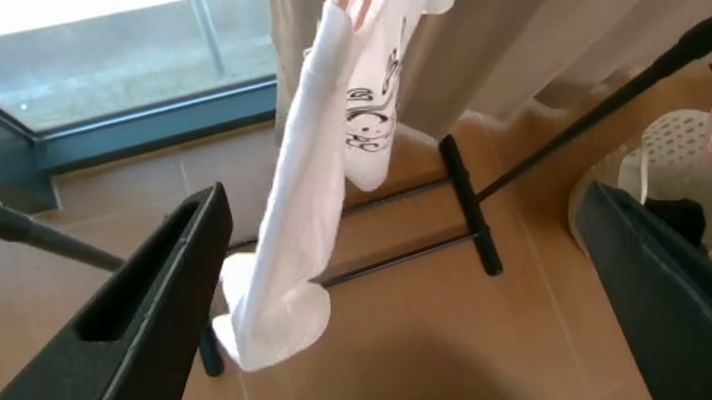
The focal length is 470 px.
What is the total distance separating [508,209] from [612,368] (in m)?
0.50

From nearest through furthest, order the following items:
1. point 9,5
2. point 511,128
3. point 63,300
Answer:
1. point 9,5
2. point 63,300
3. point 511,128

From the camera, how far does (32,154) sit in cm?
113.0

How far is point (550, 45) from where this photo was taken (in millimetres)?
994

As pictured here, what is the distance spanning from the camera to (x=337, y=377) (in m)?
1.14

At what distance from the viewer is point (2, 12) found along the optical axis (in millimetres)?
837

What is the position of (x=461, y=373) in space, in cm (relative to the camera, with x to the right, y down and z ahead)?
(26.5, 43.4, 117.1)

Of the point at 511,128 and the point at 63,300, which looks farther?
the point at 511,128

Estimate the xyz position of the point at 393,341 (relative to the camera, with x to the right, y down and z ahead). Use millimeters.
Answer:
(94, 353, 1177)

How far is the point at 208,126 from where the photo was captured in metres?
1.24

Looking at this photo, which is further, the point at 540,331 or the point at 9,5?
the point at 540,331

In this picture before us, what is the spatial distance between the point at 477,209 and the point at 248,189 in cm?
60.0

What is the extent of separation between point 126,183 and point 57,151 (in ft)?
0.57

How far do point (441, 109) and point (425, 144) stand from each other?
0.19 m

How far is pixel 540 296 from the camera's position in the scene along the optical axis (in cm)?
124.0

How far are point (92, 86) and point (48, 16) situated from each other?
24.5 centimetres

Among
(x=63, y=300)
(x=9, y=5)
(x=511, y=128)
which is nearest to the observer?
(x=9, y=5)

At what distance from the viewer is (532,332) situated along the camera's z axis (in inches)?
47.79

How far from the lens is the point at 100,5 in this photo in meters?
0.90

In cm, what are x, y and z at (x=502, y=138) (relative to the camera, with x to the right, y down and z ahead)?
(41.6, -17.6, 134.8)

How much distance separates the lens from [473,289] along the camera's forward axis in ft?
4.03

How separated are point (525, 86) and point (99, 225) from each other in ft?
3.58

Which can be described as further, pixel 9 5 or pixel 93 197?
pixel 93 197
